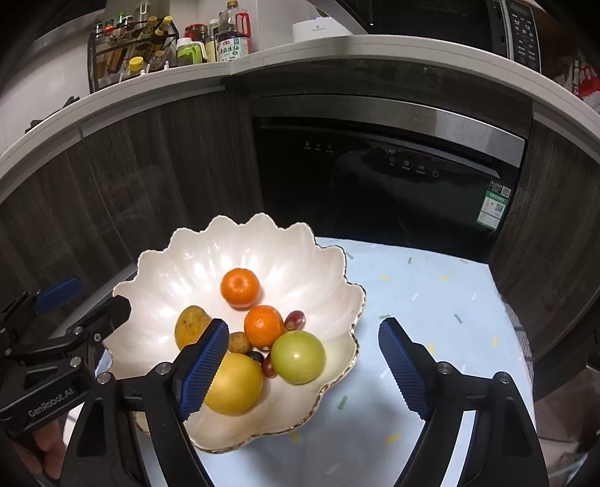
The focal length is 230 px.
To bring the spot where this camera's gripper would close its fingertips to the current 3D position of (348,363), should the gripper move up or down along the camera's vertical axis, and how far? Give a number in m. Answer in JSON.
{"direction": "down", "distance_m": 0.040}

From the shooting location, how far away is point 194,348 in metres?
0.09

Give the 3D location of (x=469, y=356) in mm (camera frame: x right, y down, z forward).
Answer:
(194, 113, 199)

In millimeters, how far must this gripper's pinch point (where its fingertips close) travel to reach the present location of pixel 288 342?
67

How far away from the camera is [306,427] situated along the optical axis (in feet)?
0.57

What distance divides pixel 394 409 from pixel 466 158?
36.8 cm

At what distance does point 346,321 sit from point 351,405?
0.09 m

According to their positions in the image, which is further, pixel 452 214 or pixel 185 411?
pixel 452 214

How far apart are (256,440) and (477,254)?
458mm

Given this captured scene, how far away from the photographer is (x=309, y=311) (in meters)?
0.26

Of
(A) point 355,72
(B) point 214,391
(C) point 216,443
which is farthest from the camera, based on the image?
(A) point 355,72

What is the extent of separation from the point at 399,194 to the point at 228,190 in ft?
1.44

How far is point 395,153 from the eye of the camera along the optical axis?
13.96 inches

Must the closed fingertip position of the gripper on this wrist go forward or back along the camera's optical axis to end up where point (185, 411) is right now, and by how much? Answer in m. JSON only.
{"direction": "back", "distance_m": 0.069}

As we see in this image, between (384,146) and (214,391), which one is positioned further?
(384,146)

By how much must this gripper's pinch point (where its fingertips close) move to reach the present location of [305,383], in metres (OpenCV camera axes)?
(0.001, 0.073, 0.054)

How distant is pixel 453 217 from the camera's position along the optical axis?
13.73 inches

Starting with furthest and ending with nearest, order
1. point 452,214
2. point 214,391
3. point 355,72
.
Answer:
1. point 452,214
2. point 355,72
3. point 214,391

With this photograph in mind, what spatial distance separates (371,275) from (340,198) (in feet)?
0.80

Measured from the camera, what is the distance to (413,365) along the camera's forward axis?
0.242 feet

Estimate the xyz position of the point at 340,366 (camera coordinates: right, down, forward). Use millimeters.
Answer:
(29, 83, 163)

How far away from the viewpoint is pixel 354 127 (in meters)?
0.37

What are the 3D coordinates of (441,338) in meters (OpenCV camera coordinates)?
(0.164, 0.094, 0.225)

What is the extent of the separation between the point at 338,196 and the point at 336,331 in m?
0.35

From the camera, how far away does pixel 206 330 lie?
99mm

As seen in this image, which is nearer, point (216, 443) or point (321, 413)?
point (216, 443)

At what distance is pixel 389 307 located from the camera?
0.27 m
